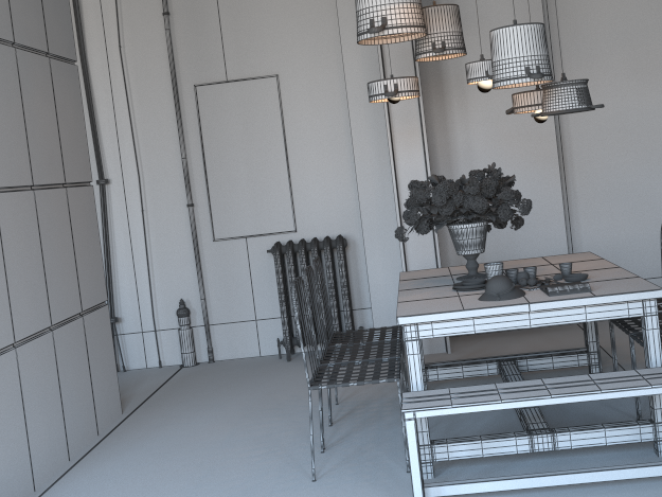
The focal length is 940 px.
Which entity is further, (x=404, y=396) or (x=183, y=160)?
(x=183, y=160)

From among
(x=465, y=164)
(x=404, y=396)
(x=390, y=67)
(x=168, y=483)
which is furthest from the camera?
(x=465, y=164)

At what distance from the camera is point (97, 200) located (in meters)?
8.08

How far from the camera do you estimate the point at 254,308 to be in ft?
26.4

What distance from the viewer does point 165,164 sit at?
26.3ft

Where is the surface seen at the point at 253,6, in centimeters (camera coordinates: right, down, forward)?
(-65, -202, 782)

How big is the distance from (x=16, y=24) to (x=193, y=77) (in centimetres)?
258

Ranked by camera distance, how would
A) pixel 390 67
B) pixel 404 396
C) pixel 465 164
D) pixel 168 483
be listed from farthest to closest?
pixel 465 164 > pixel 390 67 > pixel 168 483 > pixel 404 396

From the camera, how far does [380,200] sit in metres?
7.71

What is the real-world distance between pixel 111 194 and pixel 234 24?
1784 millimetres

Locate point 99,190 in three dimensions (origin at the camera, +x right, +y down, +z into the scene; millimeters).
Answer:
(-1983, -500, 8073)

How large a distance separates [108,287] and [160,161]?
1.16 metres

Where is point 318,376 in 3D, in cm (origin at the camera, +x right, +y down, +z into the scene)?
(-6, 66, 487)

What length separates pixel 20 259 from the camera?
5171 mm

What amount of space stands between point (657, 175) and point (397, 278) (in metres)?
2.30

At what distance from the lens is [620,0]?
7563 millimetres

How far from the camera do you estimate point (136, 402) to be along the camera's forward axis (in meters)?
6.91

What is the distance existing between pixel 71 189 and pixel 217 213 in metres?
2.08

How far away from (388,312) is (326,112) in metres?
1.74

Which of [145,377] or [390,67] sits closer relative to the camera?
[390,67]

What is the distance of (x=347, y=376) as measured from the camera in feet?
15.6

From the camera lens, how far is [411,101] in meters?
7.17
